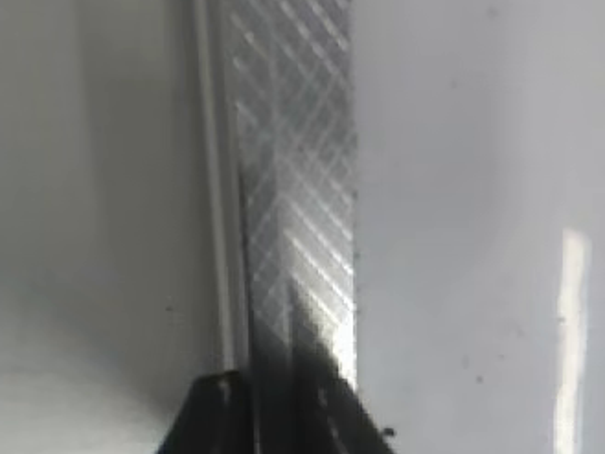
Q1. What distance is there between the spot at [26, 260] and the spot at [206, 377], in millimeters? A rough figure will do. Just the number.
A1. 28

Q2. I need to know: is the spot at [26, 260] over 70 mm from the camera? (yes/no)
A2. Yes.

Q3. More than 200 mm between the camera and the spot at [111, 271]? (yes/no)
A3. No.

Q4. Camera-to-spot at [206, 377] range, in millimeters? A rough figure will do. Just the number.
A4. 119

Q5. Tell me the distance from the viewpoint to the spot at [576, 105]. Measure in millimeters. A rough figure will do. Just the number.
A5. 120

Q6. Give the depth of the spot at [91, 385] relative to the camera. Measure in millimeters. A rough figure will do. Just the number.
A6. 116

